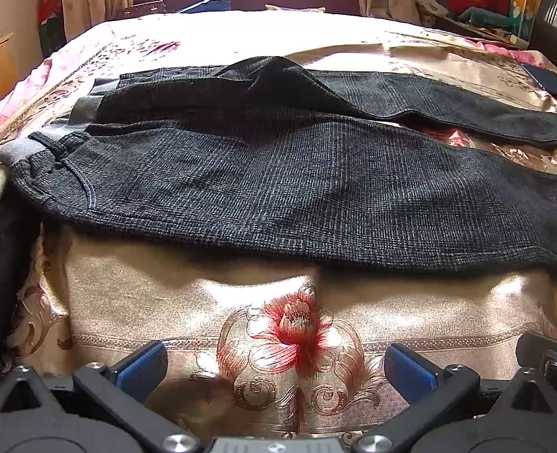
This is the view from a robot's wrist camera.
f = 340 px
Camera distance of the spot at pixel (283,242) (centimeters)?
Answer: 22.1 cm
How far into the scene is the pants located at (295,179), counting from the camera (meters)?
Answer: 0.276 m
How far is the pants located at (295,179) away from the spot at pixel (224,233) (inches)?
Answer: 3.4 in
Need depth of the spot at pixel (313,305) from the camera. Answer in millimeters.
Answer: 198 mm
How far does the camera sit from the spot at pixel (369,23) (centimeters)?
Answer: 90.8 cm
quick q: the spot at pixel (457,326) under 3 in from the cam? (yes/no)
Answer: no
